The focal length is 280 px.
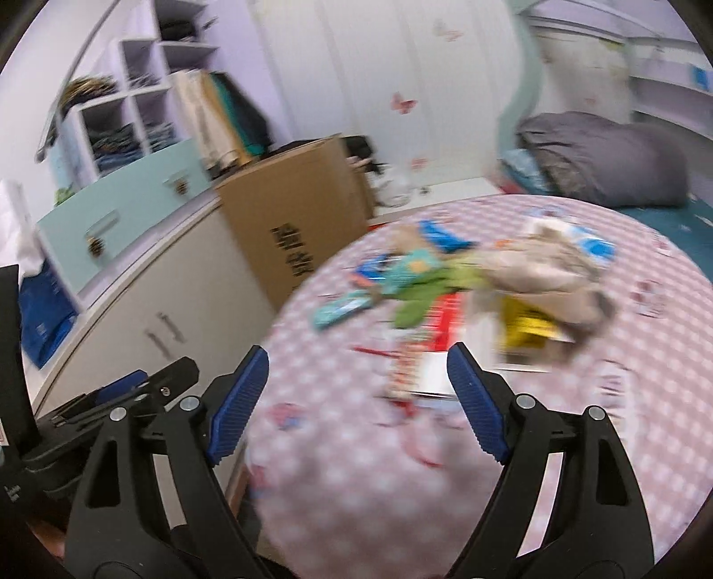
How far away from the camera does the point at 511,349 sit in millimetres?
188

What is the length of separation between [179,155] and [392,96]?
1057 millimetres

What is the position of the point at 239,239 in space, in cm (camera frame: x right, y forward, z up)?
(-45.4, 98.1, 13.4)

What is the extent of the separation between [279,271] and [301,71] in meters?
1.08

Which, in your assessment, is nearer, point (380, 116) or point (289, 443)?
point (289, 443)

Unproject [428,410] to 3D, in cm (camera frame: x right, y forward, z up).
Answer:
(5.0, 17.4, -9.7)

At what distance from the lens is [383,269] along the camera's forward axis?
0.31m

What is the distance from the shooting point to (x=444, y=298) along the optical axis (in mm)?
246

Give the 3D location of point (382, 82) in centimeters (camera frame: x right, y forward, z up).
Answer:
(12.5, 116.4, 99.2)

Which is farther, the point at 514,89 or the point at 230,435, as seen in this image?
the point at 514,89

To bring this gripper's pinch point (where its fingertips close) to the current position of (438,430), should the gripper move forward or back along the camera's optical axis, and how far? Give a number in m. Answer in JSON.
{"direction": "forward", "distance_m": 0.030}

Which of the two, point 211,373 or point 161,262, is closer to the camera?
point 161,262

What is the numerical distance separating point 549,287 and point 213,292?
0.95 metres

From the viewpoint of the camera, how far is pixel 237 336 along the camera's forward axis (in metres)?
0.94

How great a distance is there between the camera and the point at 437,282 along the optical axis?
0.881ft

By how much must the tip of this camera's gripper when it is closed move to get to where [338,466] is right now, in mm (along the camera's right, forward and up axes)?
(-14, 25, -95)

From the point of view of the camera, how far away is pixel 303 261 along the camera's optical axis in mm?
1008

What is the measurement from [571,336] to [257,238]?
0.99 metres

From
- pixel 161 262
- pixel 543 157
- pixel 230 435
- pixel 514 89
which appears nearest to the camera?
pixel 230 435

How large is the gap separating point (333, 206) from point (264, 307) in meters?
0.55

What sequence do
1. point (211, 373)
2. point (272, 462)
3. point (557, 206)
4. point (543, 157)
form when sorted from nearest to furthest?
point (272, 462), point (557, 206), point (211, 373), point (543, 157)

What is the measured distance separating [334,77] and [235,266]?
1077mm

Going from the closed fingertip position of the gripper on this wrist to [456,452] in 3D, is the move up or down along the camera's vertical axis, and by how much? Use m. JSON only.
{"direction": "down", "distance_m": 0.078}

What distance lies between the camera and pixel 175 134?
85.9 cm

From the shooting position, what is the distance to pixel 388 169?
4.274ft

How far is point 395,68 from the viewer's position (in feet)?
3.64

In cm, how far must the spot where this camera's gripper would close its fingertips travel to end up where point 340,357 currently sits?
11.9
